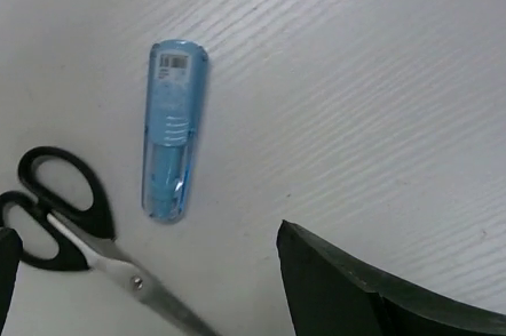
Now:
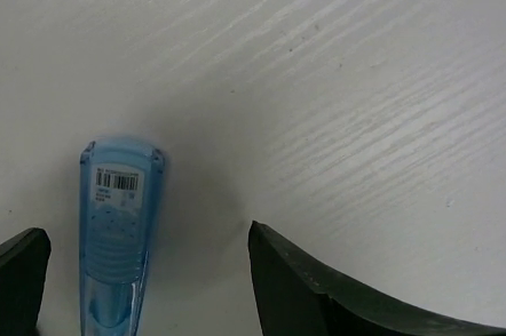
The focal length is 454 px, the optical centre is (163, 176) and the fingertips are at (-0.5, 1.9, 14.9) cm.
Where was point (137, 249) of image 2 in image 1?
[186, 117]
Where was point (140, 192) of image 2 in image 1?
[188, 70]
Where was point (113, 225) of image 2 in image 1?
[170, 97]
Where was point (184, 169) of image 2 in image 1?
[225, 76]
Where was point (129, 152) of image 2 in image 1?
[183, 44]
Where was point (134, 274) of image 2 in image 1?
[184, 139]
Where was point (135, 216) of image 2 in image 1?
[185, 89]
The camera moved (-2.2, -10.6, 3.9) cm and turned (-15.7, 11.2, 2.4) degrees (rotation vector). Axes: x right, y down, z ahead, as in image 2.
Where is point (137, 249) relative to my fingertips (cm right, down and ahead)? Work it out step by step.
In image 1: (186, 117)
Lens distortion: small
Without the rotation = (186, 117) rotated by (15.7, -11.2, -2.4) degrees = (89, -18)
Parallax in y = -18 - 249 = -267 px
Pixels from centre = -18 - 176 = -194 px
Depth = (focal length * move down - pixels from centre * move ahead) / parallax = (454 * (-10.6) - (-194) * 3.9) / (-267) = (-4812.4 - (-756.6)) / (-267) = -4055.8 / (-267) = 15.2 cm
Right of the camera = (x - centre x) * depth / focal length = (137 - 163) * 15.2 / 454 = -0.9 cm
Down from the camera = (y - centre y) * depth / focal length = (249 - 176) * 15.2 / 454 = 2.4 cm
From the fingertips = (right, down, depth) - fingertips = (-0.9, 2.4, 15.2) - (-0.5, 1.9, 14.9) = (-0.4, 0.5, 0.3) cm
Is that point where the fingertips would close? yes
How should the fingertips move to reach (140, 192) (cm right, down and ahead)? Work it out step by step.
In image 1: (188, 70)
Lens distortion: small
Without the rotation = (188, 70) rotated by (15.7, -11.2, -2.4) degrees = (88, -75)
Parallax in y = -75 - 192 = -267 px
Pixels from centre = -75 - 176 = -251 px
Depth = (focal length * move down - pixels from centre * move ahead) / parallax = (454 * (-10.6) - (-251) * 3.9) / (-267) = (-4812.4 - (-978.9)) / (-267) = -3833.5 / (-267) = 14.4 cm
Right of the camera = (x - centre x) * depth / focal length = (140 - 163) * 14.4 / 454 = -0.7 cm
Down from the camera = (y - centre y) * depth / focal length = (192 - 176) * 14.4 / 454 = 0.5 cm
From the fingertips = (right, down, depth) - fingertips = (-0.7, 0.5, 14.4) - (-0.5, 1.9, 14.9) = (-0.2, -1.4, -0.5) cm
Is that point where the fingertips would close? maybe
